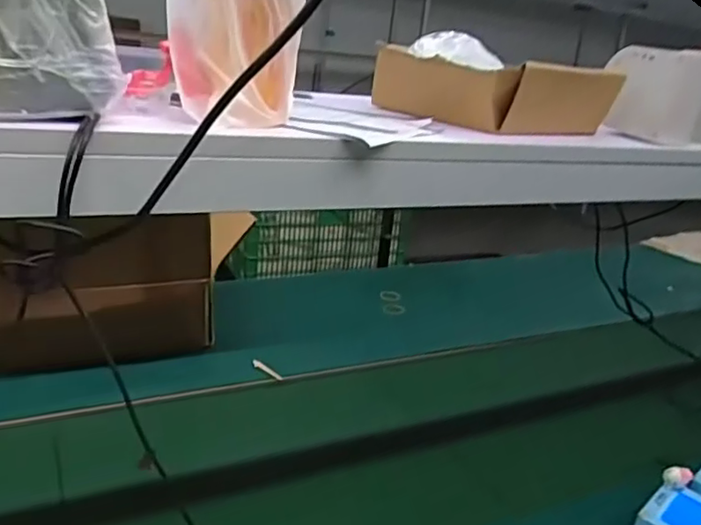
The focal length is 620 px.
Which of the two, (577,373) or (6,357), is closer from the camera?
(6,357)

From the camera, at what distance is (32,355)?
3.223ft

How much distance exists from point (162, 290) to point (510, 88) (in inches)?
26.05

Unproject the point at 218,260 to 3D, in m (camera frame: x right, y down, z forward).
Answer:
(-0.218, -0.004, 1.031)

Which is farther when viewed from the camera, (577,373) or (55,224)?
(577,373)

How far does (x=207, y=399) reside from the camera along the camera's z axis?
1012 mm

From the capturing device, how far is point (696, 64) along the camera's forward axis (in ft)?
2.07

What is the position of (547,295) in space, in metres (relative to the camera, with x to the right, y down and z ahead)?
(0.376, 0.063, 1.191)

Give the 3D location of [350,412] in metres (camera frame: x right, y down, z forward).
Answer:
(0.001, 0.234, 0.971)

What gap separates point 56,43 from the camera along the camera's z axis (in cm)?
38.3

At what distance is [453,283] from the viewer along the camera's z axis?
1.43m

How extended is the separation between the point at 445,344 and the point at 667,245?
97.6 cm

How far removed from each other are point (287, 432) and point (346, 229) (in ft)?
4.13

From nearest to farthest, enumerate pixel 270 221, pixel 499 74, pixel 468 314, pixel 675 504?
pixel 499 74 → pixel 675 504 → pixel 468 314 → pixel 270 221

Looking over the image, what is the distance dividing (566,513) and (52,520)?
63.9 cm

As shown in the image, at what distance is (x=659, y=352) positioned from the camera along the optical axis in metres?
0.97

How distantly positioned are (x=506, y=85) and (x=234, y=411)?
676mm

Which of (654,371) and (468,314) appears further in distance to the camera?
(468,314)

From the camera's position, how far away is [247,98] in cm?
46.5

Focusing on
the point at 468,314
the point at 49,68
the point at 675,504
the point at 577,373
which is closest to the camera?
the point at 49,68

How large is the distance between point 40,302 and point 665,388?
1.02m

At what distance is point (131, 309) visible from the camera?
1.02 meters

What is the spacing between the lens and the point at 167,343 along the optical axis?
3.478 ft
